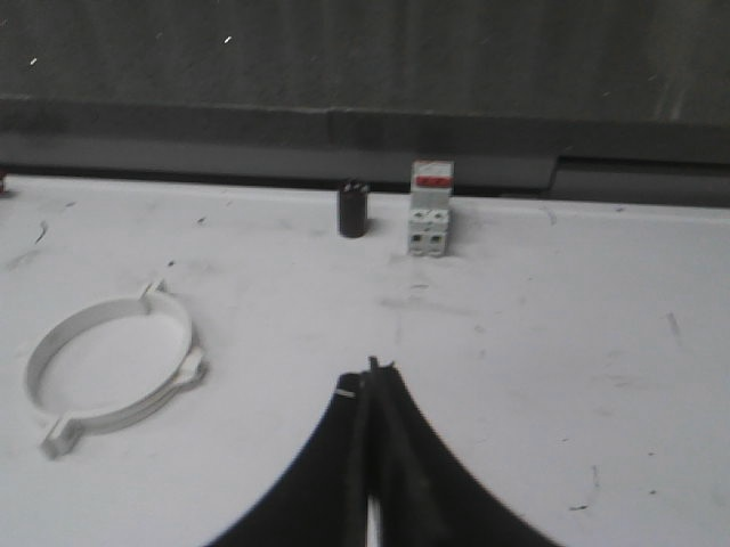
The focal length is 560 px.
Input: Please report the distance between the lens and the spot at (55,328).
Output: 17.7in
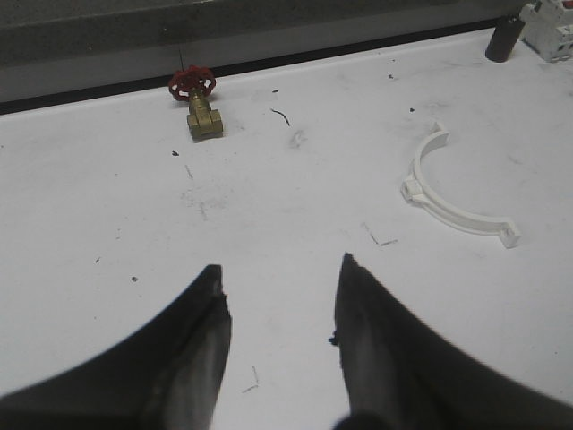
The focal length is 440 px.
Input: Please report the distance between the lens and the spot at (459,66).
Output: 22.2in
